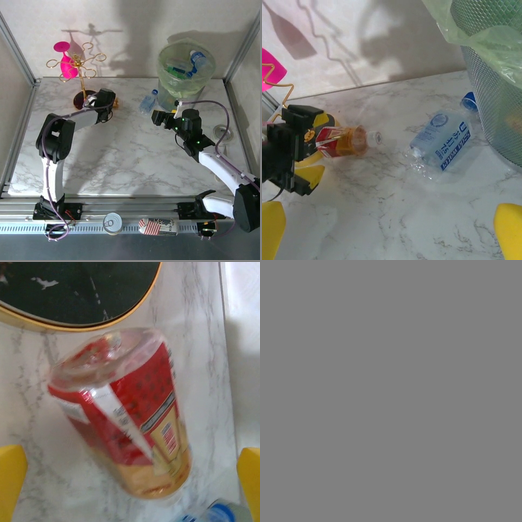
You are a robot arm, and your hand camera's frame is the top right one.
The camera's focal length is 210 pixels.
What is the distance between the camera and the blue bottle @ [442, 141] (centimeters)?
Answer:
Somewhere near 30.4 cm.
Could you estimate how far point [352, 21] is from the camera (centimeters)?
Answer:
Looks like 47.1 cm.
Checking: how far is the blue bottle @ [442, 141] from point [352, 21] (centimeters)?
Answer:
It's about 34.5 cm.
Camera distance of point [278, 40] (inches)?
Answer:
Roughly 22.4 in.
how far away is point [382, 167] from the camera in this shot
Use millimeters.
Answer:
About 388 mm.
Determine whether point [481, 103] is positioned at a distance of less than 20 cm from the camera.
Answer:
No
